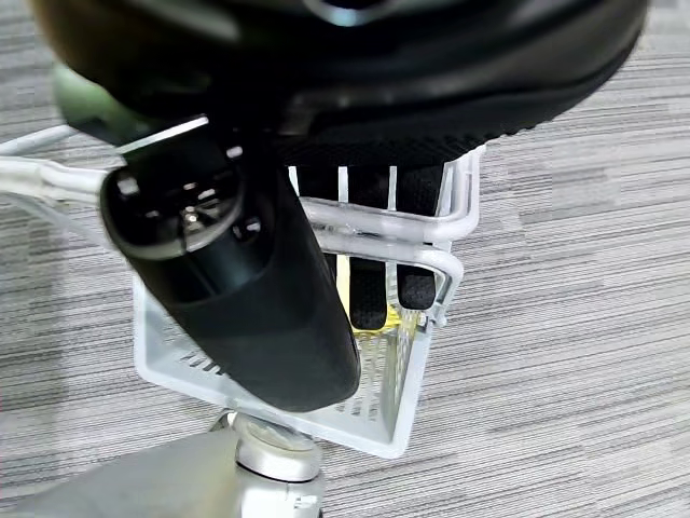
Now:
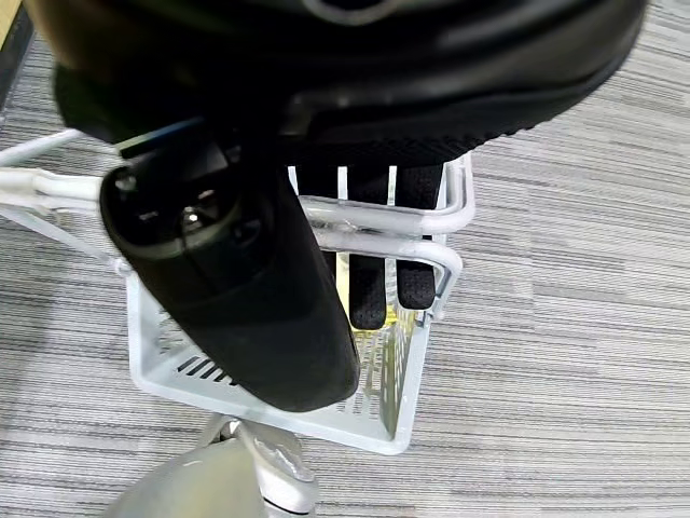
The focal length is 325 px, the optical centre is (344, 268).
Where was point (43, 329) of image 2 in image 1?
[60, 379]
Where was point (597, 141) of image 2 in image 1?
hidden
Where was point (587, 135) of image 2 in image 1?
hidden
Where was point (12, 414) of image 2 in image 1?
[54, 465]
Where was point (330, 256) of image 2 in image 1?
on the gripper
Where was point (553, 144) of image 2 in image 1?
hidden
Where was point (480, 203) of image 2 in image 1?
hidden
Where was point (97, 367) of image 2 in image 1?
[121, 401]
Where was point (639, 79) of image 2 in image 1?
out of view
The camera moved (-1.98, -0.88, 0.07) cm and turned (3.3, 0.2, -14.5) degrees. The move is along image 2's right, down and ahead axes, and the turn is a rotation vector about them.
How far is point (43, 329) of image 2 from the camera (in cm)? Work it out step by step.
Match in image 1: (60, 379)
Lens distortion: small
Without the rotation = (60, 379) rotated by (-3.3, -0.2, 14.5) degrees = (32, 324)
Disparity in x = 32 - 43 = -11 px
Pixels from centre = 32 - 344 = -312 px
Depth = (focal length * move right - pixels from centre * move ahead) / disparity = (325 * (-1.98) - (-312) * 0.07) / (-11) = (-643.5 - (-21.84)) / (-11) = -621.66 / (-11) = 56.5 cm
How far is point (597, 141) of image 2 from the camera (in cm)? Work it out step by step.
Match in image 1: hidden, so can't triangulate
Estimated depth ≈ 79.6 cm
